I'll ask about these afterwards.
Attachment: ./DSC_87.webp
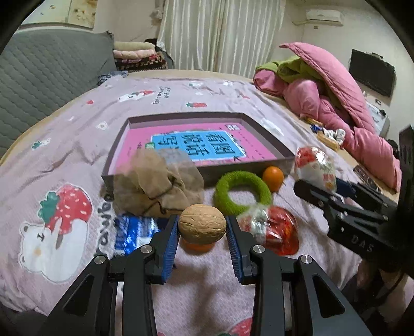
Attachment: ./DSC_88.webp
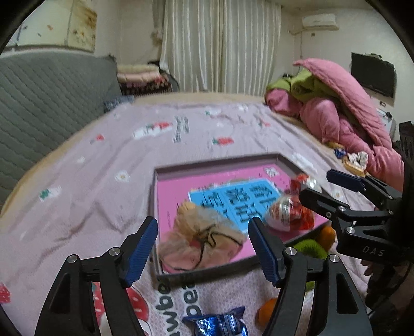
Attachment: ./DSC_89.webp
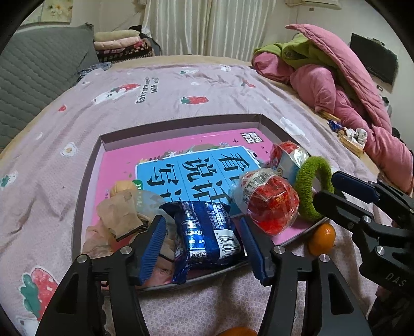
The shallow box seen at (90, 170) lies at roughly 16.8 cm from the camera.
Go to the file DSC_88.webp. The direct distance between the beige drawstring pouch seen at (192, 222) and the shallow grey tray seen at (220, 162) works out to 19.8 cm.
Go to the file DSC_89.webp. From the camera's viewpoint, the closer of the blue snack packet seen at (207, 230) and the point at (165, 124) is the blue snack packet seen at (207, 230).
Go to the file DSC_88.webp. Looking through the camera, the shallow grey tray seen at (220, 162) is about 34.9 cm away.
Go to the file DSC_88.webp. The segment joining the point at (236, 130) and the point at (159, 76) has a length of 156.8 cm.
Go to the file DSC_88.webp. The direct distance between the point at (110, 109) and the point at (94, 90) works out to 22.6 cm.
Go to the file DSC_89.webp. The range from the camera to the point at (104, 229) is 10.6 cm.
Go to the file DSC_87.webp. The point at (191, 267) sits 14.3 cm from the camera.
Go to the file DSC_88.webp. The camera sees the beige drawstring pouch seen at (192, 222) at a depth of 17.8 cm.
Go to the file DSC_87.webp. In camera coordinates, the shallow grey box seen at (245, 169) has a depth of 22.3 cm.
